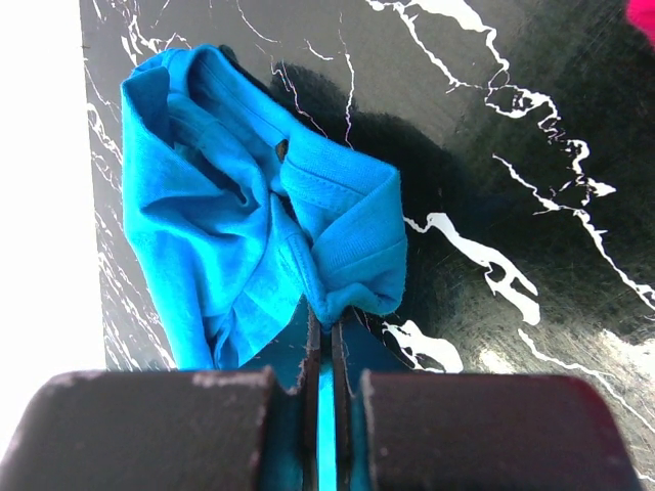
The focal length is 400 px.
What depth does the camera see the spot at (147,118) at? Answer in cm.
Looks like 16.8 centimetres.
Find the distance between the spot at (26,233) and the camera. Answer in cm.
Somewhere near 42.1 centimetres.
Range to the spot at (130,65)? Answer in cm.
That's 27.8 centimetres.
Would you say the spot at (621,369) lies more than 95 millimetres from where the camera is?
yes
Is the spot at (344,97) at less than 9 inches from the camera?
yes
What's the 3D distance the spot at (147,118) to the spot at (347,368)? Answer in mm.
Approximately 144 millimetres.
